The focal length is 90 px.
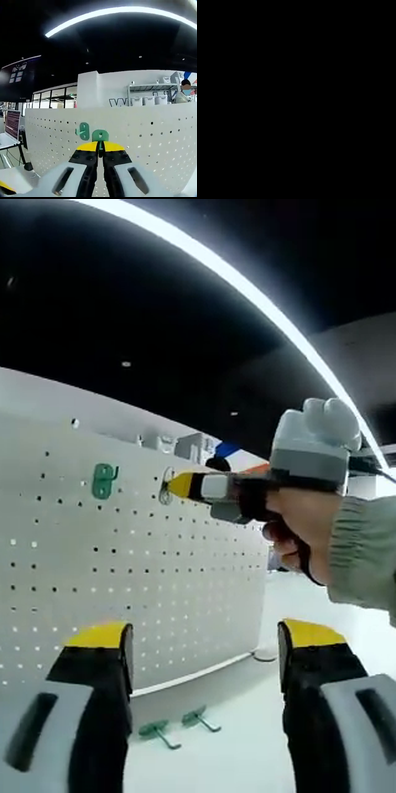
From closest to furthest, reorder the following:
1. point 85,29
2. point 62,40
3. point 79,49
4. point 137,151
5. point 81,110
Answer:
1. point 137,151
2. point 81,110
3. point 85,29
4. point 62,40
5. point 79,49

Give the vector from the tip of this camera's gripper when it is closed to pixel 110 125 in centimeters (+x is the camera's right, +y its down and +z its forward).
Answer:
(1.5, -0.1, 5.4)

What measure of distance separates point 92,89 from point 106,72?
840 millimetres

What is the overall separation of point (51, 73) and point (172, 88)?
176.36 inches

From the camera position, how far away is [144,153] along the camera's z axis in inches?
5.72

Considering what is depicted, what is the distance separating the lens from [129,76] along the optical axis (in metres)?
2.634

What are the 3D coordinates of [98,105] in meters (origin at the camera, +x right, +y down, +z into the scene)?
(0.007, 0.218, 2.630)

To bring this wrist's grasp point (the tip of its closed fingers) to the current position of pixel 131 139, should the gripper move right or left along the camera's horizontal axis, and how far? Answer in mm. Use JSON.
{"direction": "right", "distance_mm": 59}

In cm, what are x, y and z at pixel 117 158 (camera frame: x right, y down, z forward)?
(1.8, 5.7, 6.7)

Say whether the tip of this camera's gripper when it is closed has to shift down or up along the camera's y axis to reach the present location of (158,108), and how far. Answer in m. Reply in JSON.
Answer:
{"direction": "up", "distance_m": 0.037}

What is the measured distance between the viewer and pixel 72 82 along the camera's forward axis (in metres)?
3.782

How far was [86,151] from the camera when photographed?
0.255 feet

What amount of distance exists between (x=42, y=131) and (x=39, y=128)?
2.6 centimetres

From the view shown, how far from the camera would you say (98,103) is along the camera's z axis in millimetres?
2661

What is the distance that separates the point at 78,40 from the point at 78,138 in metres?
2.331

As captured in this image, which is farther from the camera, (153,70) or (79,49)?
(153,70)

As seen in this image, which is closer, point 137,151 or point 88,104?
point 137,151

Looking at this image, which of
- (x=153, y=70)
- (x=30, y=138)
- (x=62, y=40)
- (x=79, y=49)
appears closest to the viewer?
(x=30, y=138)

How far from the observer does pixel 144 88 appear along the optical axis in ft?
7.305

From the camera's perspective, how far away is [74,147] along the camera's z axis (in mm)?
196

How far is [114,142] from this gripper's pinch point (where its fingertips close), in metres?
0.063

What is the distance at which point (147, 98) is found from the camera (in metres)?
1.873

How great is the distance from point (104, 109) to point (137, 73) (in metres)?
2.810

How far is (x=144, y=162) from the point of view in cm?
13.9

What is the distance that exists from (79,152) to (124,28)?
222.3 centimetres

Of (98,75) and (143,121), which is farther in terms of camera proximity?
(98,75)

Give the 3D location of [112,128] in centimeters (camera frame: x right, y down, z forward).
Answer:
(3.1, 6.5, 17.8)
